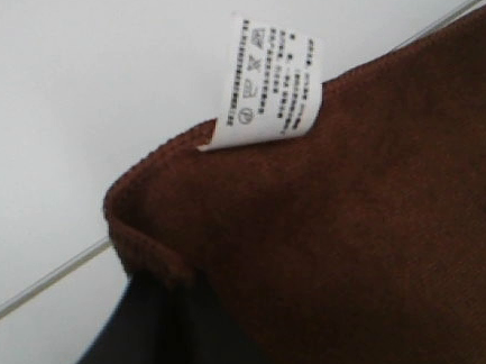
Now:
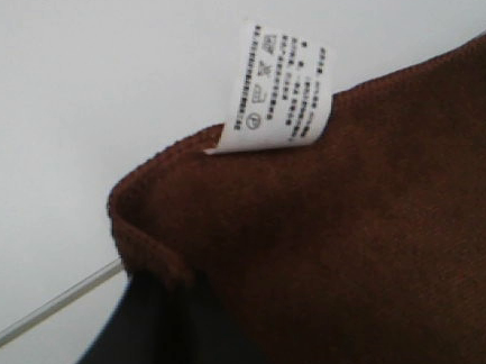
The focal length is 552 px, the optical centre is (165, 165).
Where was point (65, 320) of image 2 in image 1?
[66, 289]
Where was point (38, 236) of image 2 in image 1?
[37, 214]
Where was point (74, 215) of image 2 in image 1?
[70, 193]
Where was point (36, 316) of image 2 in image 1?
[39, 286]
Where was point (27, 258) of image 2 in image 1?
[28, 235]
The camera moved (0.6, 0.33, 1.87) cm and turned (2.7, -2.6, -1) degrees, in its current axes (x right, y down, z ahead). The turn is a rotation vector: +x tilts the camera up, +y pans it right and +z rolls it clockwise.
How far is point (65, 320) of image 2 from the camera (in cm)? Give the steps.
Match in image 1: (66, 289)
Lens distortion: small
Without the rotation = (66, 289) rotated by (-2.7, 2.6, 1) degrees = (88, 314)
Shift in x = 88 - 65 = 23 px
Pixels from centre = 88 - 165 = -77 px
Depth = (focal length * move right - pixels from centre * move ahead) / shift = (552 * 0.6 - (-77) * 1.87) / 23 = (331.2 - (-143.99)) / 23 = 475.19 / 23 = 20.7 cm
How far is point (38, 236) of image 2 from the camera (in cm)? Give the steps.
Match in image 1: (37, 214)
Lens distortion: small
Without the rotation = (37, 214) rotated by (-2.7, 2.6, 1) degrees = (61, 238)
Shift in x = 61 - 38 = 23 px
Pixels from centre = 61 - 165 = -104 px
Depth = (focal length * move right - pixels from centre * move ahead) / shift = (552 * 0.6 - (-104) * 1.87) / 23 = (331.2 - (-194.48)) / 23 = 525.68 / 23 = 22.9 cm
